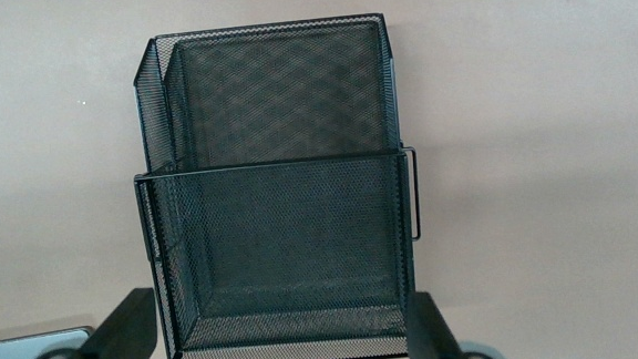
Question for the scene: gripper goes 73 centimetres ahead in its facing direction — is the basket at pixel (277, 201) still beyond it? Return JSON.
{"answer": false}
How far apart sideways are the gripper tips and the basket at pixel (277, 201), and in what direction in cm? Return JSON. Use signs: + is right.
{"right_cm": -3.2}
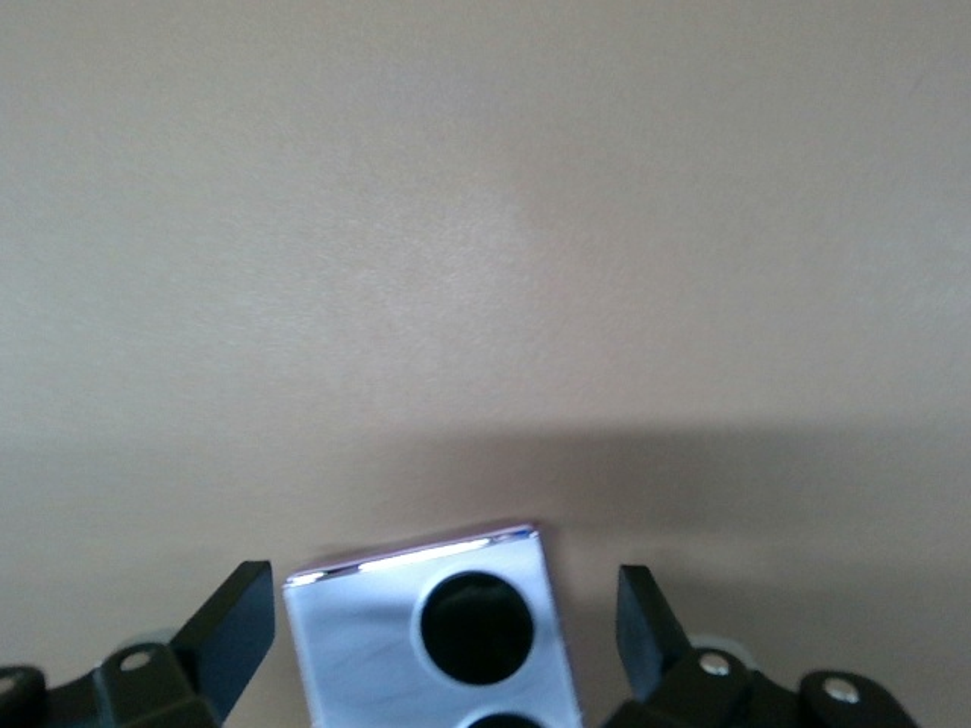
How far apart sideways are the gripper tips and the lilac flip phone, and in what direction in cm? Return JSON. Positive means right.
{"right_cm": -0.5}
